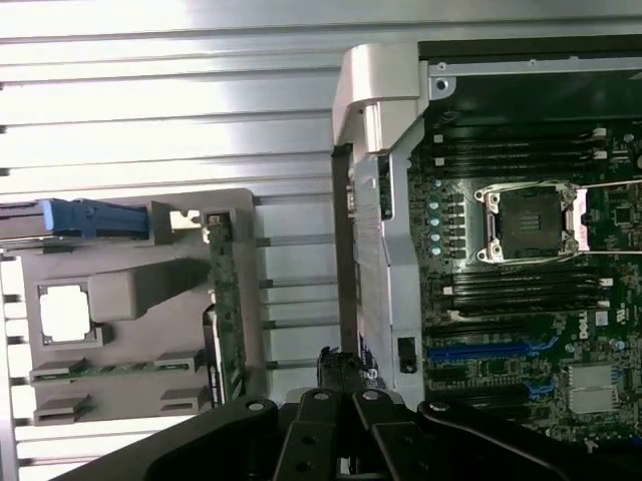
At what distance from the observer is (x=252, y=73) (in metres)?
0.373

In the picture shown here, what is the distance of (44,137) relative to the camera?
373 millimetres

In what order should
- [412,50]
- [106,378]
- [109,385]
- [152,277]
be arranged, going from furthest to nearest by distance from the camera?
[109,385] > [106,378] > [152,277] > [412,50]

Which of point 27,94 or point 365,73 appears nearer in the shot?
point 365,73

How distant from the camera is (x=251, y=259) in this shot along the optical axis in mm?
374

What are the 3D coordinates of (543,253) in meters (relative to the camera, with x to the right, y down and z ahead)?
(0.208, 0.007, 0.366)

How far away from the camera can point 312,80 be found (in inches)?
14.74

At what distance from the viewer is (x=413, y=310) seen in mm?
214

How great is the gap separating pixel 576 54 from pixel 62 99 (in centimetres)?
41.8

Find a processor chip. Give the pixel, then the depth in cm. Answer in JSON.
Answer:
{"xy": [65, 312], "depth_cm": 35.4}

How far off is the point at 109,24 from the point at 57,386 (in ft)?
1.137

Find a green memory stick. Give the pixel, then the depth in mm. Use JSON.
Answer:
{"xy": [111, 370], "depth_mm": 357}

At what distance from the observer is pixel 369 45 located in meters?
0.211

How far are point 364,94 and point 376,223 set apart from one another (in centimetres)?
7.4

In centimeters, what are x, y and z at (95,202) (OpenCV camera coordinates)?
(-14.6, -2.8, 25.5)

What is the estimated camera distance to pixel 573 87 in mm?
251

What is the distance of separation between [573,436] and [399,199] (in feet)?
1.062

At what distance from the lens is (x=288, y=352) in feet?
1.257

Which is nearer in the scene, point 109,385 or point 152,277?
point 152,277

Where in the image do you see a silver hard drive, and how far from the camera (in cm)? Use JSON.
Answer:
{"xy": [95, 217], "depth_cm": 25.2}
